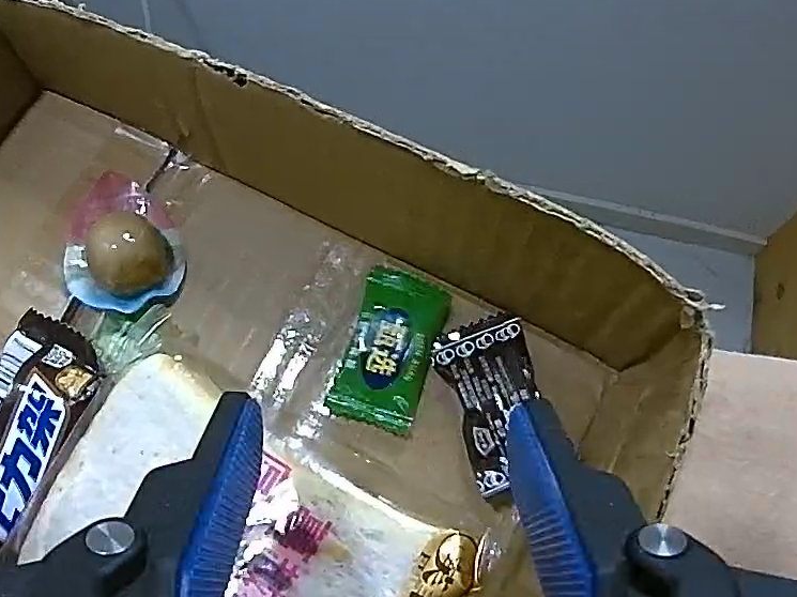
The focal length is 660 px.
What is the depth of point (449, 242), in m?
0.18
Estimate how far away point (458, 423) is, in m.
0.18
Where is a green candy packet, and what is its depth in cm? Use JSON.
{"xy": [383, 369], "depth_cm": 18.6}
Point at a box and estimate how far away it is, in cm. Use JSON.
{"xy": [14, 98], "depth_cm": 22.9}
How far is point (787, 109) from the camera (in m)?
0.61
